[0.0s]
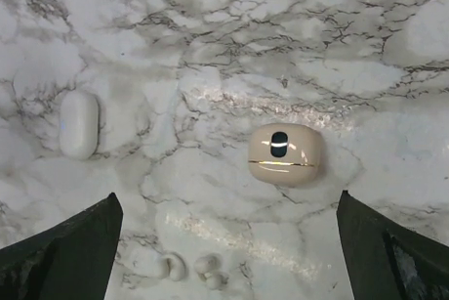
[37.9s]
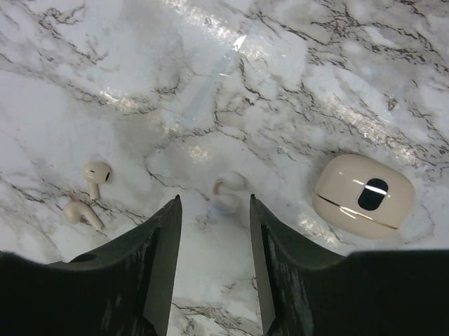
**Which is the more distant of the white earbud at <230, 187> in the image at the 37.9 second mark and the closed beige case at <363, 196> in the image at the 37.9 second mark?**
The white earbud.

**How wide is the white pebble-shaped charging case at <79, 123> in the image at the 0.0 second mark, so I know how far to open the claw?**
36 millimetres.

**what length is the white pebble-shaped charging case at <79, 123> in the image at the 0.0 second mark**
65 millimetres.

